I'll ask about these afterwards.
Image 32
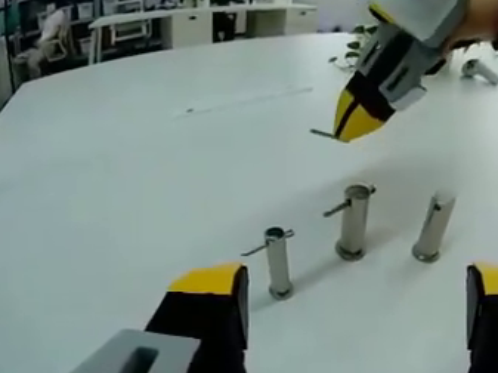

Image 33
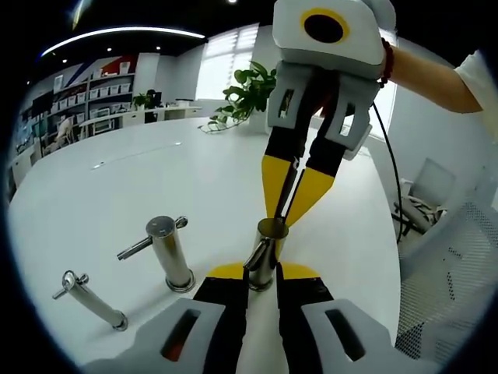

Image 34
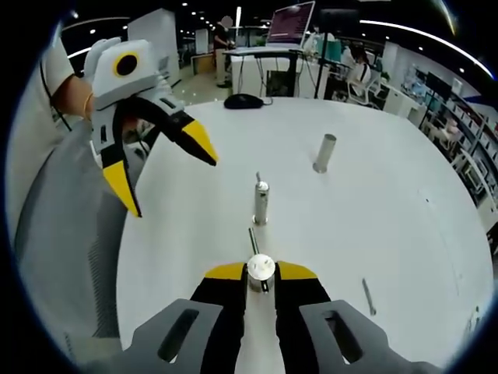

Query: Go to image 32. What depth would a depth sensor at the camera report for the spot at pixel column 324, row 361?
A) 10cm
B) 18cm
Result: B) 18cm
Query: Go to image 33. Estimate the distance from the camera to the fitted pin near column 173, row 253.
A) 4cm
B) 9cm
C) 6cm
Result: B) 9cm
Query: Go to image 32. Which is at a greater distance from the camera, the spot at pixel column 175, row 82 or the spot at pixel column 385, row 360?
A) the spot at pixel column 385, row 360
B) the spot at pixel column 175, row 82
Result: B) the spot at pixel column 175, row 82
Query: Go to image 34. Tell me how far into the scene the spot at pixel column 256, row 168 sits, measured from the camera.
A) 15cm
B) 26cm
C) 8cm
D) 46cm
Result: B) 26cm
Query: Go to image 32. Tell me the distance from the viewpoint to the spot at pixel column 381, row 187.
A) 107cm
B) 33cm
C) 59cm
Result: B) 33cm
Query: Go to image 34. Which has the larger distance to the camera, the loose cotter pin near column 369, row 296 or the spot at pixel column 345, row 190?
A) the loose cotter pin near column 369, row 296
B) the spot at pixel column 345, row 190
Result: B) the spot at pixel column 345, row 190
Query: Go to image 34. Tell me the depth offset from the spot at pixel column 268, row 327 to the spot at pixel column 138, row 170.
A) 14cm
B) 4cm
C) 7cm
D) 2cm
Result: A) 14cm
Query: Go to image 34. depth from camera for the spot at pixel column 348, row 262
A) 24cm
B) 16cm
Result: B) 16cm
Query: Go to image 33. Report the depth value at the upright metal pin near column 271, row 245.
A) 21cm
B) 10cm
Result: B) 10cm
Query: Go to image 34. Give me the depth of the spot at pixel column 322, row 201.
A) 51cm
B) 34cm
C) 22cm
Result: C) 22cm
